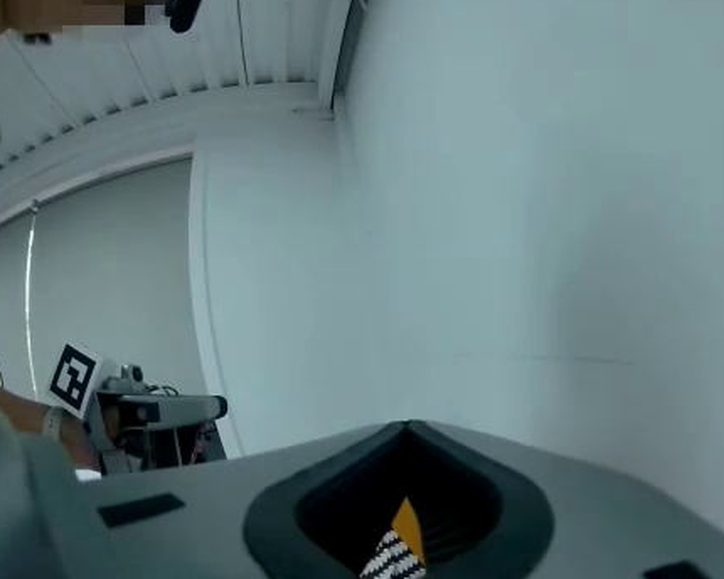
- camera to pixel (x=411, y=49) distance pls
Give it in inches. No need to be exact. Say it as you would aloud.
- twenty-seven inches
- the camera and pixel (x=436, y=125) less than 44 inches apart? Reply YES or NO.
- YES
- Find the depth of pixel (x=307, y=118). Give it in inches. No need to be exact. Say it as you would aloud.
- sixty-seven inches
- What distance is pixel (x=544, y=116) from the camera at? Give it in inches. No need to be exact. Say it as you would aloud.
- twelve inches
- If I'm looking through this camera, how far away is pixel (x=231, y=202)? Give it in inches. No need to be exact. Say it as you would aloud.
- fifty-nine inches
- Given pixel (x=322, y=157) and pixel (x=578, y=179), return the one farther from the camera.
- pixel (x=322, y=157)
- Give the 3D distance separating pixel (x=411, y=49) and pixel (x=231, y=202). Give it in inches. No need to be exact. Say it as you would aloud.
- fifty-one inches
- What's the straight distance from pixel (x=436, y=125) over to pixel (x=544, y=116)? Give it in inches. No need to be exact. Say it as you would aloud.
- fifteen inches
